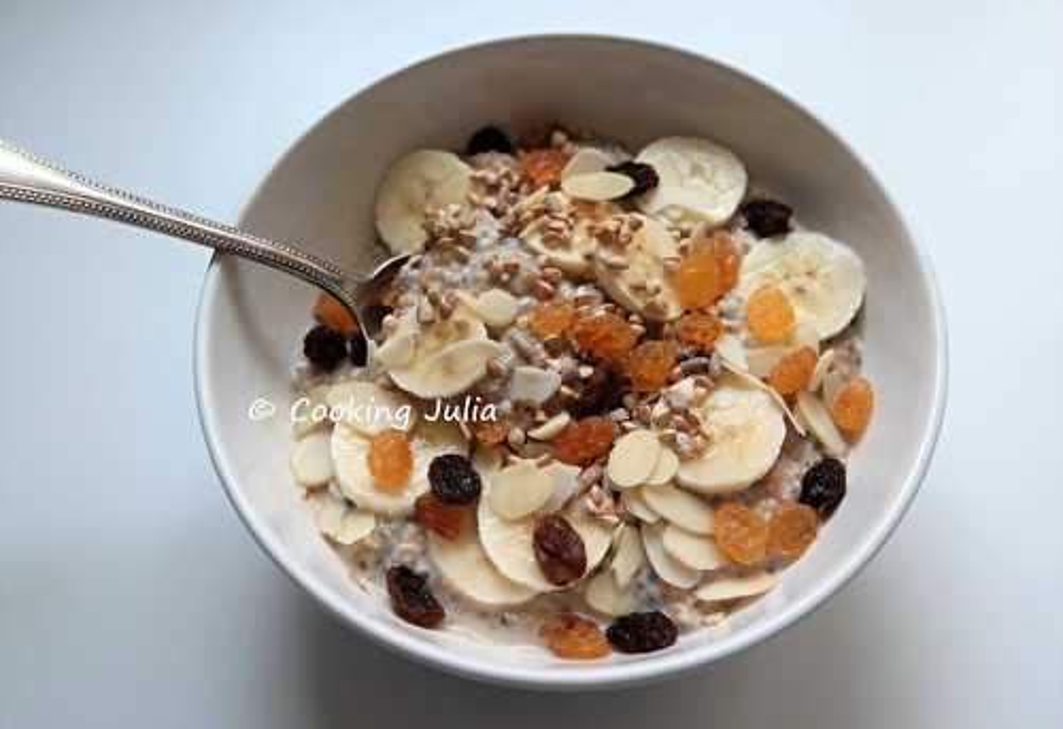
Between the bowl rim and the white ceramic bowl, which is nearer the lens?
The bowl rim.
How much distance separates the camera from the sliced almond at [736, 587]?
Approx. 405 millimeters.
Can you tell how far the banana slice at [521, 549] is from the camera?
Approx. 406 millimeters.
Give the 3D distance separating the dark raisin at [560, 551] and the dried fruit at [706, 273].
Approx. 77 millimeters.
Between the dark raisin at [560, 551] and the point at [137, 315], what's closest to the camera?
The dark raisin at [560, 551].
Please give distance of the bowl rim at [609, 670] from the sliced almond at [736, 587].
Approx. 45 millimeters.
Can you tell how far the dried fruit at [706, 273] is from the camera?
Approx. 429 millimeters.
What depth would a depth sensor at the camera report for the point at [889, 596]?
Approx. 438 millimeters.
